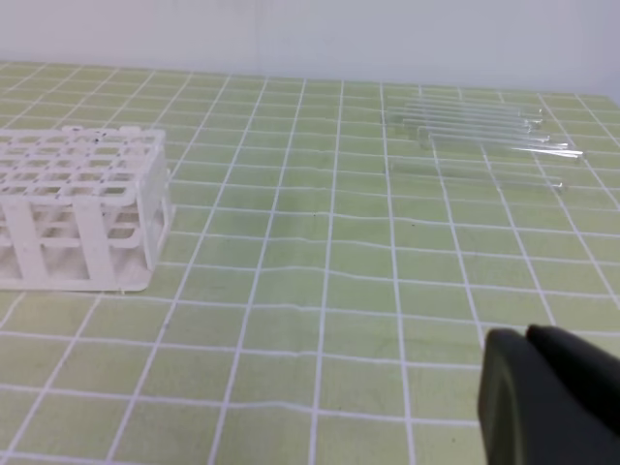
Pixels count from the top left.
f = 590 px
- Please compute the straight-line distance between the spot at pixel (113, 383) and the plain pale wall located at (290, 30). I need it in inches. Return JSON.
- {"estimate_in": 21.5}
- Determine the distance from the spot at pixel (154, 215) to the spot at pixel (266, 295). I need it in inches. Return JSON.
- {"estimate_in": 4.5}
- At what distance from the camera does the spot at pixel (113, 383) appear? I need it in inches. Return JSON.
- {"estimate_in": 12.3}
